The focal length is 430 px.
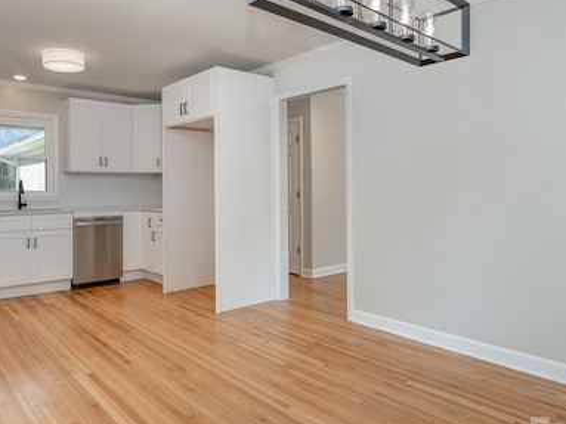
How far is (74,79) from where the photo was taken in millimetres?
4586

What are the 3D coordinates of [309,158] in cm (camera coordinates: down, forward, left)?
(-69, 560, -31)

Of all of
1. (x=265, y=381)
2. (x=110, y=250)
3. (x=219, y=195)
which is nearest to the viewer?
(x=265, y=381)

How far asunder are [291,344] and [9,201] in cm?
366

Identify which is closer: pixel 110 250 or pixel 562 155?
pixel 562 155

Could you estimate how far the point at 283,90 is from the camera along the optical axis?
14.1ft

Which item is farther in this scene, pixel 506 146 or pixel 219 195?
pixel 219 195

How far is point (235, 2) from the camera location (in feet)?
9.41

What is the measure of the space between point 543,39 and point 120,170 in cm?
438

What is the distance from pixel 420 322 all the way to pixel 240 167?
199 centimetres

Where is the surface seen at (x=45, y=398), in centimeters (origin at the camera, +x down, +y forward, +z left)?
(103, 223, 131)

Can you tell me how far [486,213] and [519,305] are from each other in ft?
1.95

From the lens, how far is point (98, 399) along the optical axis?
2263 mm

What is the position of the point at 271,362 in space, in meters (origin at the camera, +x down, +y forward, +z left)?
(0.99, 2.92, 0.10)

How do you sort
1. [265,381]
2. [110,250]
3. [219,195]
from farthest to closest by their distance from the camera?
1. [110,250]
2. [219,195]
3. [265,381]

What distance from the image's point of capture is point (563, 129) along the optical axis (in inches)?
110

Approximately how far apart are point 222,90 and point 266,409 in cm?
275

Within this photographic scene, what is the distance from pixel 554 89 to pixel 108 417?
10.2 feet

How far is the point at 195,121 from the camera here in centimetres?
423

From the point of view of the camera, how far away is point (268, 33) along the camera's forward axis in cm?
349

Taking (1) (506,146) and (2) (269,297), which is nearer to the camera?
(1) (506,146)

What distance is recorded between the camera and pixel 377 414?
7.67 ft

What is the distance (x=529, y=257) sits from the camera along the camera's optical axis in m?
2.96
